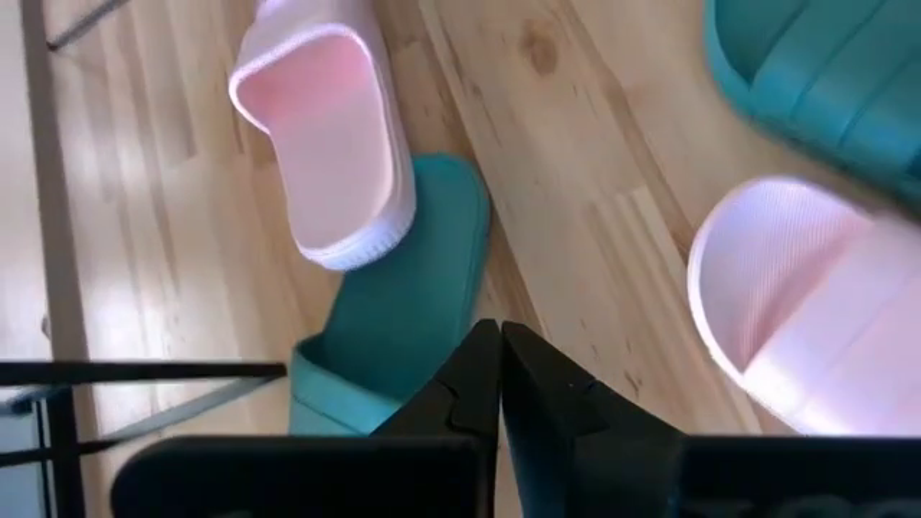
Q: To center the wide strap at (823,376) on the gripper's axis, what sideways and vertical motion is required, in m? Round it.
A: right 0.14 metres / down 0.06 metres
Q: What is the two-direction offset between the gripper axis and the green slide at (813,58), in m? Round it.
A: right 0.15 metres / up 0.07 metres
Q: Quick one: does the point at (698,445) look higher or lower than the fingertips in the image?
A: lower
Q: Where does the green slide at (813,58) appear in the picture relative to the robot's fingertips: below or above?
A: above
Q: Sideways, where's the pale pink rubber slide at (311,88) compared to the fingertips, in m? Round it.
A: left 0.11 metres
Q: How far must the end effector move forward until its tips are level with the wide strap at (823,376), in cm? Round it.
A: 7 centimetres
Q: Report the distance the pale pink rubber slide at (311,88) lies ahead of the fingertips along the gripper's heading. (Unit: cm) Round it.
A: 23 centimetres
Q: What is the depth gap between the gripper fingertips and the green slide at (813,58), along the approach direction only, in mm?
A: 129 millimetres
